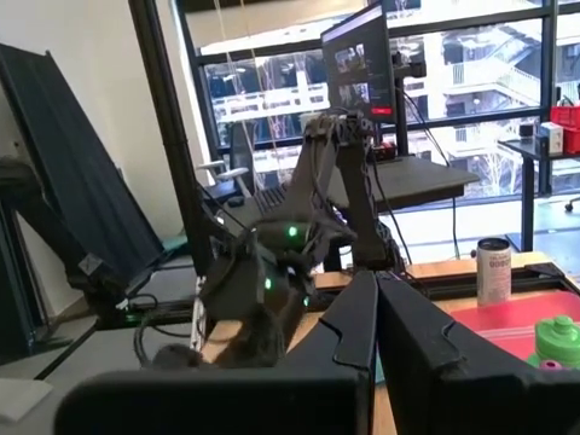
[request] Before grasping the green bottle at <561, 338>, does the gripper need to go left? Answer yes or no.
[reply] No
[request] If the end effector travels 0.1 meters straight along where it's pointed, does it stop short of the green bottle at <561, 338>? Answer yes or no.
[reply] Yes
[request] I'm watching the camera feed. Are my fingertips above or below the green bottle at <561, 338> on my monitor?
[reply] Above
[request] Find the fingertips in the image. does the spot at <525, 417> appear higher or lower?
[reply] Lower
